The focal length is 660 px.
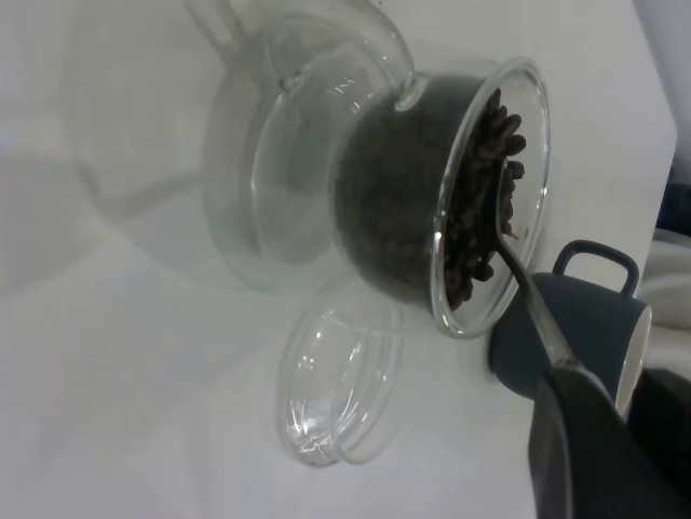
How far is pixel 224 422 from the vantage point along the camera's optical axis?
26.1 centimetres

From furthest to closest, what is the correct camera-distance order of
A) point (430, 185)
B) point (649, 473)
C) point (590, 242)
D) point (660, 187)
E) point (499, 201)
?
1. point (660, 187)
2. point (590, 242)
3. point (499, 201)
4. point (430, 185)
5. point (649, 473)

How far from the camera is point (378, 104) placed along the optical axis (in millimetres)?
205

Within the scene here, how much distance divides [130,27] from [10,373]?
101 millimetres

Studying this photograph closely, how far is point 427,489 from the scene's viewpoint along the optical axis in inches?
17.90

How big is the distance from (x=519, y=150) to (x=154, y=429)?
16.0 centimetres

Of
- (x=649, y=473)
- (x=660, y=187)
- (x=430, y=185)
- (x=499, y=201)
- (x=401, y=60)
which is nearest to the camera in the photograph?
(x=649, y=473)

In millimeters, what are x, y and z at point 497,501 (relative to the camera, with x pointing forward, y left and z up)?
(605, -131, -213)

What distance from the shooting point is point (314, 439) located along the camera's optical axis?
0.32 m

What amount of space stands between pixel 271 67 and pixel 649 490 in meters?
0.19

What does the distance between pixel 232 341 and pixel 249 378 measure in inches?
0.88

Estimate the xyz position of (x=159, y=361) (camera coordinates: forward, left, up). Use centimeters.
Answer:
(22.6, 6.6, -3.2)

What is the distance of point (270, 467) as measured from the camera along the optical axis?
0.968ft

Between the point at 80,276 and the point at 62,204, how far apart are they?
22 mm

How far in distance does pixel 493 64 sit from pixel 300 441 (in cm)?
24.1

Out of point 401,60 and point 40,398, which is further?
point 401,60

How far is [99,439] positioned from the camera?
0.21m

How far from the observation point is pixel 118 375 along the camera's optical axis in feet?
0.70

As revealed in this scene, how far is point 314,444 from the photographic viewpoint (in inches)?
12.63

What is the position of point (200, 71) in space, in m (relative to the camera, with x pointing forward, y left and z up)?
(0.212, 0.048, 0.062)

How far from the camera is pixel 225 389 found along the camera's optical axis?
257 millimetres

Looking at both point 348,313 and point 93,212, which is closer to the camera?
point 93,212

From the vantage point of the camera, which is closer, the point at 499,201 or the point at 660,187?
the point at 499,201
